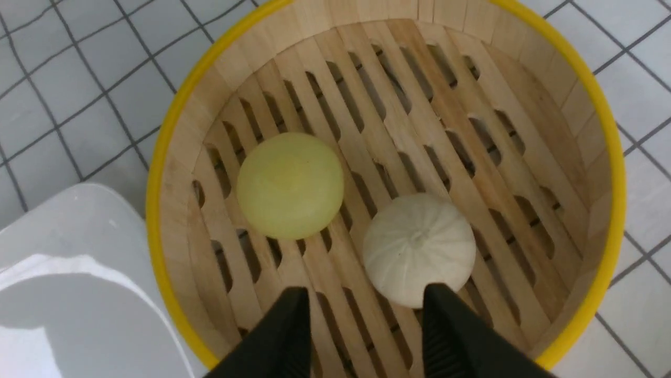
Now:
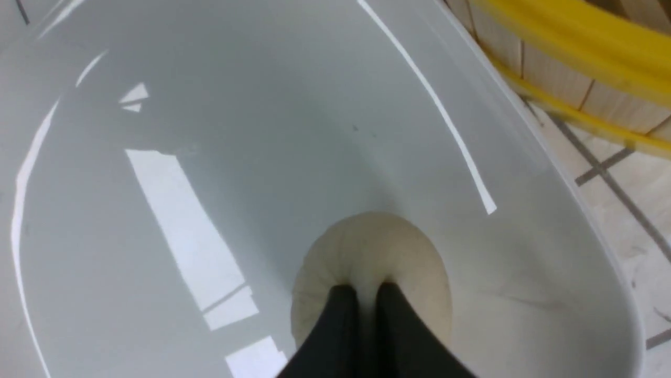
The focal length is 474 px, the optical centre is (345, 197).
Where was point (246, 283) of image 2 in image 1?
out of view
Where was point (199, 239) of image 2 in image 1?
out of view
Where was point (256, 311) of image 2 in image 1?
out of view
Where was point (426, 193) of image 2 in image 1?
out of view
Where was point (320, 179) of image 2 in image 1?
out of view
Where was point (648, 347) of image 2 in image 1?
out of view
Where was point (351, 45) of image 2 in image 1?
[155, 315]
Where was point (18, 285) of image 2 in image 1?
out of view
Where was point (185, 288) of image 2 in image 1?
out of view
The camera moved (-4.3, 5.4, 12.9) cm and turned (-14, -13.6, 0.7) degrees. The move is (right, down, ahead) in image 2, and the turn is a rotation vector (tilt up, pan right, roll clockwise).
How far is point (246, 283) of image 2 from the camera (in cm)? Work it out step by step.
In image 1: out of view, so can't triangulate
Estimated depth ≈ 18.7 cm
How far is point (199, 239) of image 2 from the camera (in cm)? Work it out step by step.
In image 1: out of view, so can't triangulate
Estimated depth ≈ 19.6 cm
